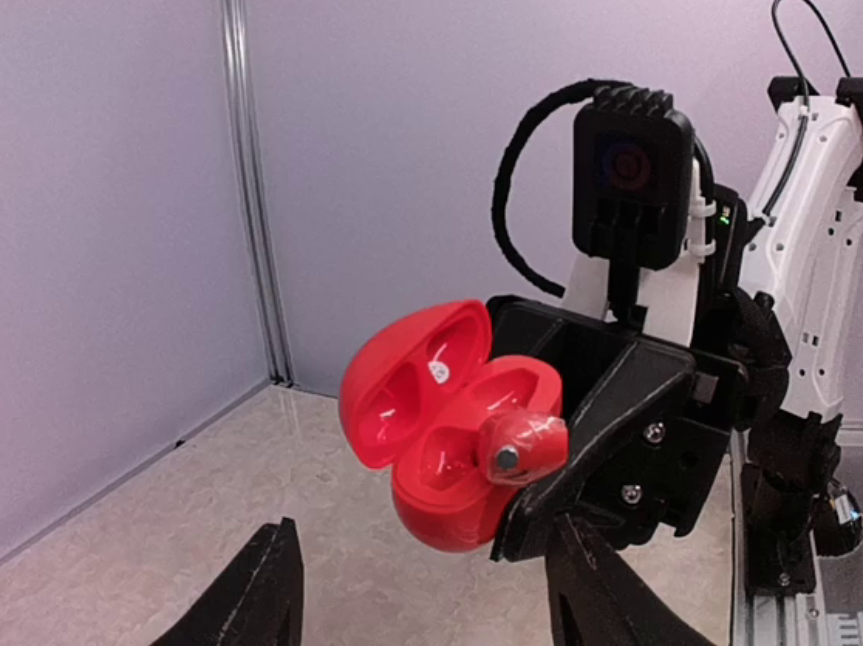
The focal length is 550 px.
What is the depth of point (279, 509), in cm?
57.3
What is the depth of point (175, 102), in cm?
72.3
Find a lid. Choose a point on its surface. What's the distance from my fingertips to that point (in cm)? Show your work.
Where the fingertips would meet: pixel (423, 546), depth: about 9.4 cm
Lid: pixel (419, 360), depth: about 11.3 cm
Forward = object depth - fingertip depth = 11.3 - 9.4 = 1.9 cm
Right of the fingertips: about -0.1 cm
Down from the fingertips: about -3.3 cm
Straight-line distance = sqrt(forward^2 + right^2 + down^2) = sqrt(1.9^2 + (-0.1)^2 + (-3.3)^2) = 3.8 cm
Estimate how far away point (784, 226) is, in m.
0.27
